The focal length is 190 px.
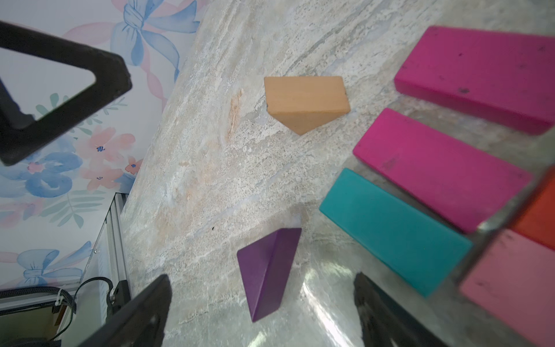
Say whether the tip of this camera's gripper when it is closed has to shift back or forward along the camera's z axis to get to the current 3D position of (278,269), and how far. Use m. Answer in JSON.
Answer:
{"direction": "forward", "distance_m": 0.033}

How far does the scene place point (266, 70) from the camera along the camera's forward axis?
19.9 centimetres

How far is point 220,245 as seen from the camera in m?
0.195

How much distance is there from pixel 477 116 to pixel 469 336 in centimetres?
9.2

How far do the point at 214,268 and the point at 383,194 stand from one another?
0.165 m

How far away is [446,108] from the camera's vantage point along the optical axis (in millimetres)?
102

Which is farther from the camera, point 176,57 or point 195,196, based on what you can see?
point 176,57

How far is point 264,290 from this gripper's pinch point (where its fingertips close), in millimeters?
32

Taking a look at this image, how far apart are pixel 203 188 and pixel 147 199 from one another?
0.162 m

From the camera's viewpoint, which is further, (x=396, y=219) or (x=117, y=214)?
(x=117, y=214)

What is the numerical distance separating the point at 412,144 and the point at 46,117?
0.603 feet

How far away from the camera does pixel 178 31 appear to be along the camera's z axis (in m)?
0.373

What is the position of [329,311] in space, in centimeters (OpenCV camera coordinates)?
(4.0, 7.9, 12.0)

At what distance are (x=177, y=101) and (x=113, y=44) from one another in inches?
5.84

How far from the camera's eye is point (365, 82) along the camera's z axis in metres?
0.132

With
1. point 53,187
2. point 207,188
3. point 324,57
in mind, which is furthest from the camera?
point 53,187

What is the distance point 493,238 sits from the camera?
7.8cm

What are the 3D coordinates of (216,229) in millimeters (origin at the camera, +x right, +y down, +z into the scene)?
(-51, 54, 203)

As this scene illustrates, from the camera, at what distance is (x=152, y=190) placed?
32.8 cm

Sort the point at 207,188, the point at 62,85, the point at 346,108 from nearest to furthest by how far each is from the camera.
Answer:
1. the point at 346,108
2. the point at 207,188
3. the point at 62,85

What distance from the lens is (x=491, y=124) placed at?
0.091 meters

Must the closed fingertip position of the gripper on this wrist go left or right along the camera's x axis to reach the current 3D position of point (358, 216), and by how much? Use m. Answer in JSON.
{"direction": "right", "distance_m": 0.051}

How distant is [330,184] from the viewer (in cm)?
13.5

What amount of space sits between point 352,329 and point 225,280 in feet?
0.369

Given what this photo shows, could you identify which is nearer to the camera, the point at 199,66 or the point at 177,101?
the point at 199,66

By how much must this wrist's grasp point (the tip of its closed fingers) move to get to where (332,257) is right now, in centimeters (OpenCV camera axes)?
(4.2, 0.0, 3.0)

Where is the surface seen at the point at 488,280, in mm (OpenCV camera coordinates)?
(85, 38, 74)
